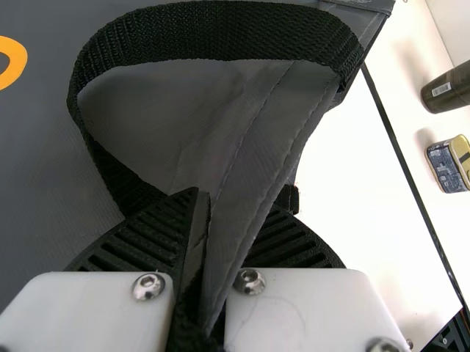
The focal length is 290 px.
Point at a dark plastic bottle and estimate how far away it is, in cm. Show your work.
Position in the image: (448, 93)
Edge pixels: (442, 75), (458, 107)
Size in pixels = sqrt((458 - 442)**2 + (107 - 75)**2) = 36 px
Real size ~ 6.3 cm
Distance from the camera = focal length * real size / size in pixels = 290 * 6.3 / 36 = 50.8 cm
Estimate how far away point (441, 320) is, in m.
0.42
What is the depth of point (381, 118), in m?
0.48
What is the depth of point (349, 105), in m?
0.46
